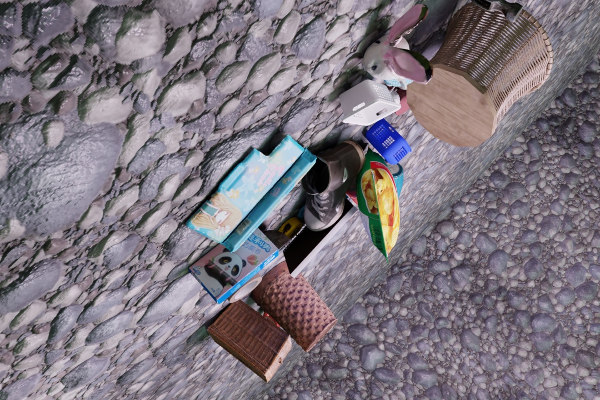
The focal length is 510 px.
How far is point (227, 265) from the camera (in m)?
0.97
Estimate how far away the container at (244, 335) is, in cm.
129.3
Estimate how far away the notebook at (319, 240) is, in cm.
121.2
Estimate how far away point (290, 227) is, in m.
1.18
